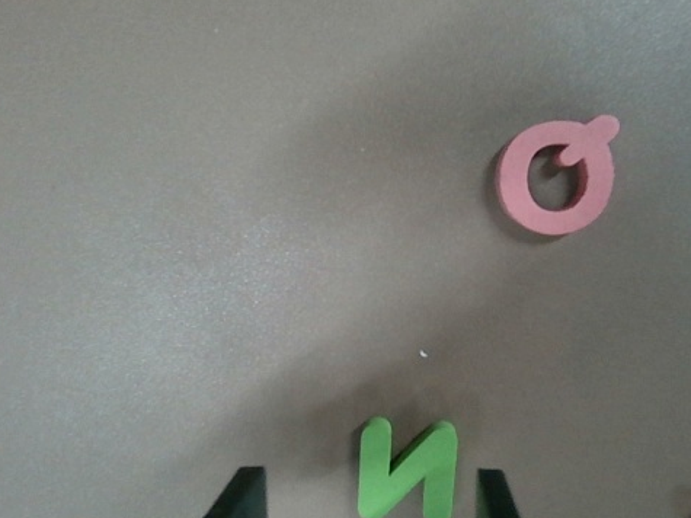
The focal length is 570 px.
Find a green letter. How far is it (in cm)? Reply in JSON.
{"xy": [426, 461], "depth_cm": 17.5}
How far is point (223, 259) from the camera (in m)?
0.171
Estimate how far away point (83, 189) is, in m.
0.167
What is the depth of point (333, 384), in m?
0.178
